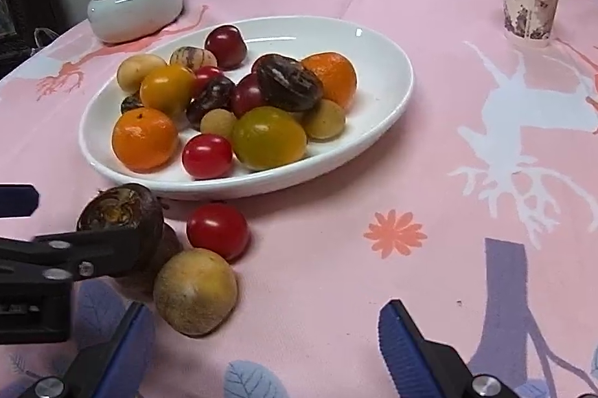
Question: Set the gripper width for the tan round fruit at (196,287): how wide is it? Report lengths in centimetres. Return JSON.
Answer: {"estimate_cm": 3.9}

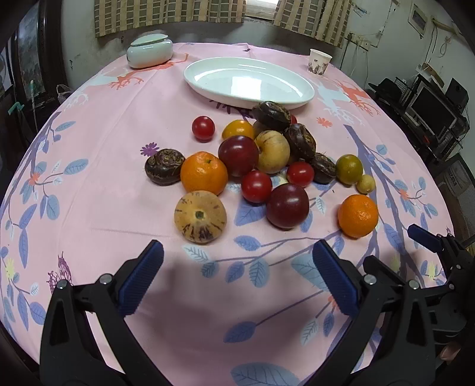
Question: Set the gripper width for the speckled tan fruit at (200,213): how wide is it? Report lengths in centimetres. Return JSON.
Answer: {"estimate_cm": 4.0}

